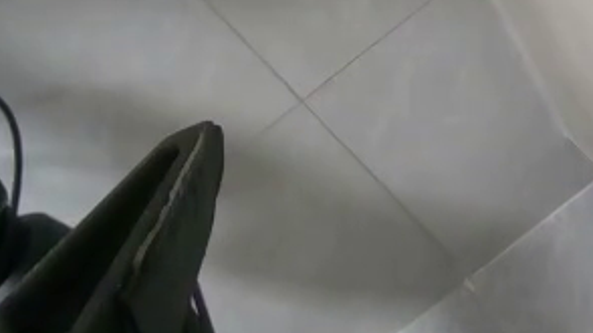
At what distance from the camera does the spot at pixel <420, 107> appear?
about 688 mm
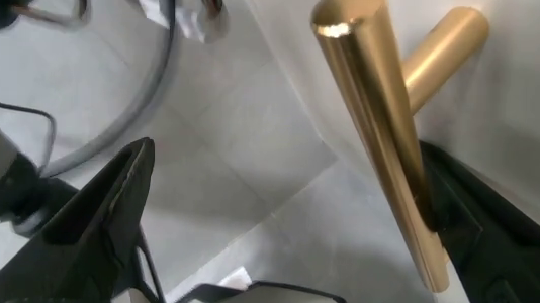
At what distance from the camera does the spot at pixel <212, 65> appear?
about 581 mm
